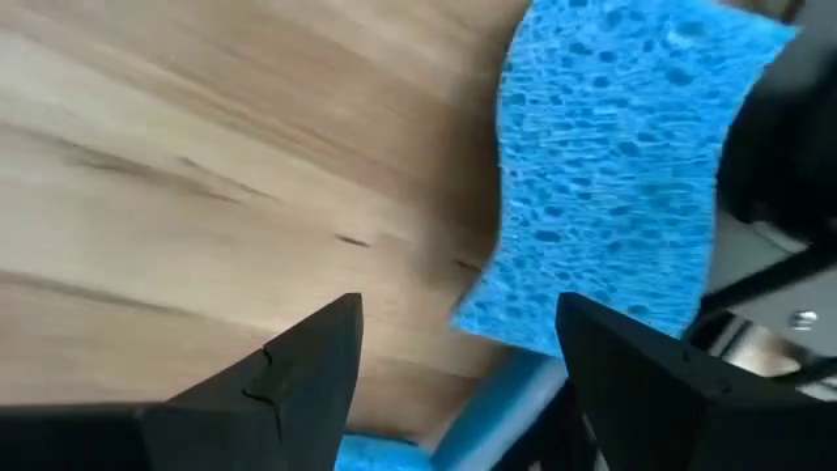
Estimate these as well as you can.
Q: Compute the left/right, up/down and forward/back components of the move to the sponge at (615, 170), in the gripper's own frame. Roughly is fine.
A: Shift 0.05 m to the right, 0.03 m up and 0.03 m forward.
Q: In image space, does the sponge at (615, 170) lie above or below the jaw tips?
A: In the picture, the sponge at (615, 170) is above the jaw tips.
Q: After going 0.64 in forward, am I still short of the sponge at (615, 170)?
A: Yes
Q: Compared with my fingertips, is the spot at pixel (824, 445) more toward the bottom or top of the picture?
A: The spot at pixel (824, 445) is nearer the bottom of the picture than the fingertips.
